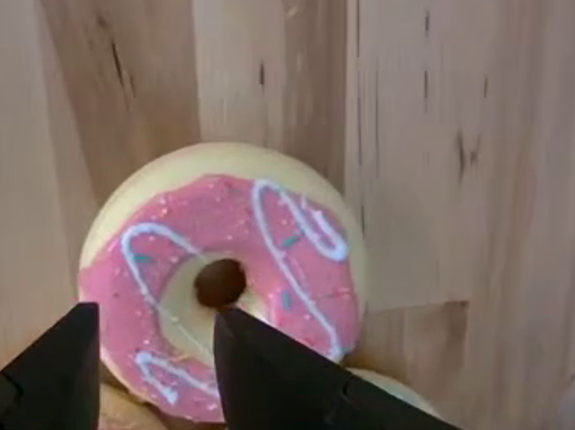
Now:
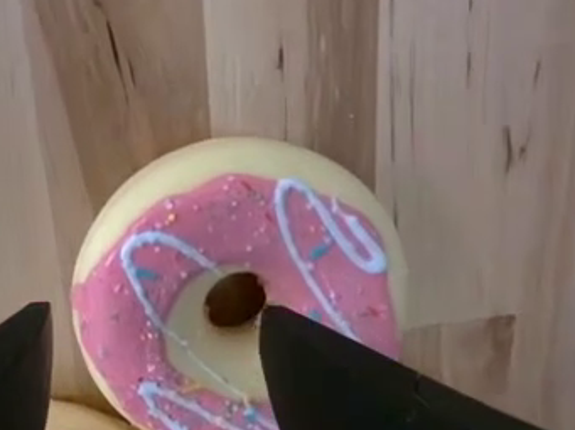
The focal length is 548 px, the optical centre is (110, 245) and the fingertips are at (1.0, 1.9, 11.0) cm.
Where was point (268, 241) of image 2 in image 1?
[247, 232]
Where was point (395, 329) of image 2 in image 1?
[357, 310]
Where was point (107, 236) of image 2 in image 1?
[109, 227]
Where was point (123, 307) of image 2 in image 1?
[123, 288]
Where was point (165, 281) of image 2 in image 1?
[159, 265]
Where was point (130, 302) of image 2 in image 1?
[129, 283]
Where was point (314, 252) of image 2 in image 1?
[286, 241]
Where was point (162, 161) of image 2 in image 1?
[157, 162]
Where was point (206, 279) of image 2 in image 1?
[194, 264]
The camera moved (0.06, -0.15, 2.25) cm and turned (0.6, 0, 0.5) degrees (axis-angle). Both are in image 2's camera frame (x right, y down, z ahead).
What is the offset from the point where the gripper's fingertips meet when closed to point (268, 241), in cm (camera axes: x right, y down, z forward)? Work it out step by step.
Match in image 1: (247, 232)
Lens distortion: small
Without the rotation = (247, 232) rotated by (-0.6, 0, -0.5) degrees = (247, 237)
Disparity in x = 247 - 268 = -21 px
Pixels from centre = 247 - 110 = 137 px
Depth = (focal length * move right - pixels from centre * move ahead) / disparity = (548 * 0.06 - 137 * 2.25) / (-21) = (32.88 - 308.25) / (-21) = -275.37 / (-21) = 13.1 cm
Right of the camera = (x - centre x) * depth / focal length = (268 - 110) * 13.1 / 548 = 3.8 cm
Down from the camera = (y - centre y) * depth / focal length = (241 - 245) * 13.1 / 548 = -0.1 cm
From the fingertips = (right, down, depth) - fingertips = (3.8, -0.1, 13.1) - (1.0, 1.9, 11.0) = (2.8, -2.0, 2.1) cm
Between the fingers? no
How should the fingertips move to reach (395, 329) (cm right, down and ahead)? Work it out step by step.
Match in image 1: (357, 310)
Lens distortion: small
Without the rotation = (357, 310) rotated by (-0.6, 0, -0.5) degrees = (358, 314)
Disparity in x = 358 - 395 = -37 px
Pixels from centre = 358 - 110 = 248 px
Depth = (focal length * move right - pixels from centre * move ahead) / disparity = (548 * 0.06 - 248 * 2.25) / (-37) = (32.88 - 558) / (-37) = -525.12 / (-37) = 14.2 cm
Right of the camera = (x - centre x) * depth / focal length = (395 - 110) * 14.2 / 548 = 7.4 cm
Down from the camera = (y - centre y) * depth / focal length = (329 - 245) * 14.2 / 548 = 2.2 cm
From the fingertips = (right, down, depth) - fingertips = (7.4, 2.2, 14.2) - (1.0, 1.9, 11.0) = (6.4, 0.3, 3.2) cm
Between the fingers? no
